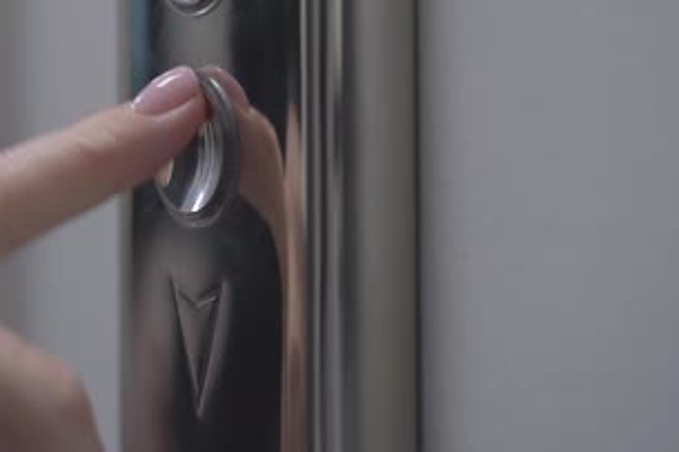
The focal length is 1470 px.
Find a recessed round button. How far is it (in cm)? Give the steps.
Location: (205, 163)
Edge pixels: (188, 223), (223, 87)
Span in the image = √((223 − 188)² + (223 − 87)²) = 140 px
Physical span ≈ 2.8 cm
Distance from the camera = focal length × physical span ÷ span in the image = 1470 × 2.8 ÷ 140 = 29.4 cm
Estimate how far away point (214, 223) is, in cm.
29.5
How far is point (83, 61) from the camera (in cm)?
36.6
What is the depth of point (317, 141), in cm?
27.1
